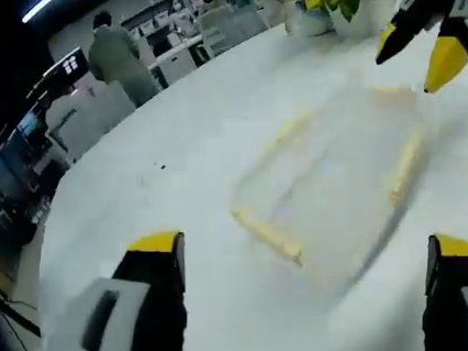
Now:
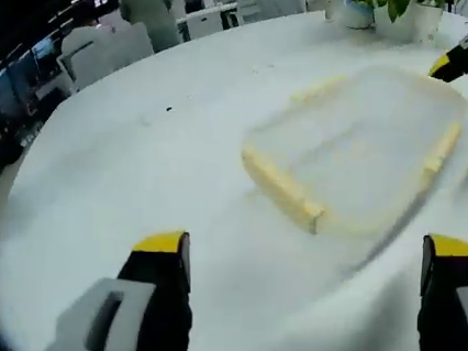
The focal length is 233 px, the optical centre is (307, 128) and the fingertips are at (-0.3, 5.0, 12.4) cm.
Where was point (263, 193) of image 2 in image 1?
[256, 240]
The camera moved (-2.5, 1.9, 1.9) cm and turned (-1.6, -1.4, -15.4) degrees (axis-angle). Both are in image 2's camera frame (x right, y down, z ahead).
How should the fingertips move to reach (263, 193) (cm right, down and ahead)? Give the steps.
Match in image 1: (256, 240)
Lens distortion: too large to triangulate
Estimated depth ≈ 19.6 cm
Right of the camera ≈ -3.9 cm
Down from the camera ≈ 5.7 cm
Offset = (right, down, depth) - fingertips = (-3.9, 5.7, 19.6) - (-0.3, 5.0, 12.4) = (-3.6, 0.7, 7.2) cm
Would the fingertips close on that exact spot? no
